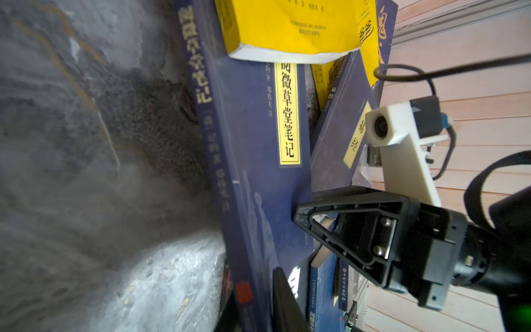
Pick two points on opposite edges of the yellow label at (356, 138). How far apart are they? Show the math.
Physical span ≈ 9.2 cm
Endpoints: (346, 165), (370, 106)
Span in pixels = √((370 - 346)² + (165 - 106)²) = 64 px
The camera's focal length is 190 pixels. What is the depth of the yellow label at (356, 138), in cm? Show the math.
Depth = focal length × physical span / span in pixels = 190 × 9.2 / 64 = 27.3 cm
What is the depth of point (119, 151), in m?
0.083
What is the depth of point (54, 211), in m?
0.070
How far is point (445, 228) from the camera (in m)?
0.125
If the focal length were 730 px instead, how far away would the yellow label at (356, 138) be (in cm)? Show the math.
Depth = focal length × physical span / span in pixels = 730 × 9.2 / 64 = 104.9 cm
